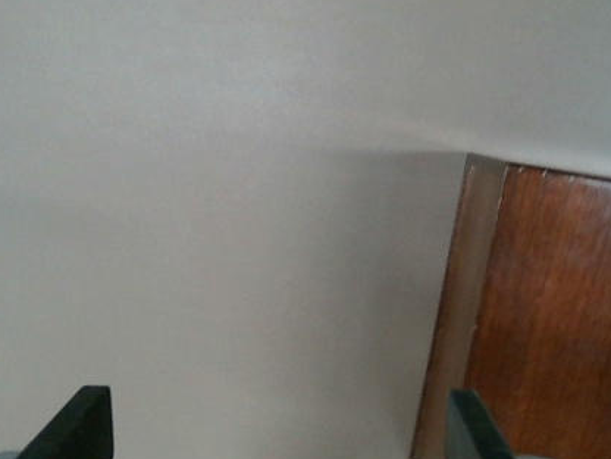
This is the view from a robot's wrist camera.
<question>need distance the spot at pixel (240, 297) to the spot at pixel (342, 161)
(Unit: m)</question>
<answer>Estimated: 0.189 metres.</answer>
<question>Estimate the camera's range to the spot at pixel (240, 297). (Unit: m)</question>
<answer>The depth is 0.636 metres.</answer>
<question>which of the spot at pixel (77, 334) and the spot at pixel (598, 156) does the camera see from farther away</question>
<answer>The spot at pixel (77, 334) is farther.</answer>
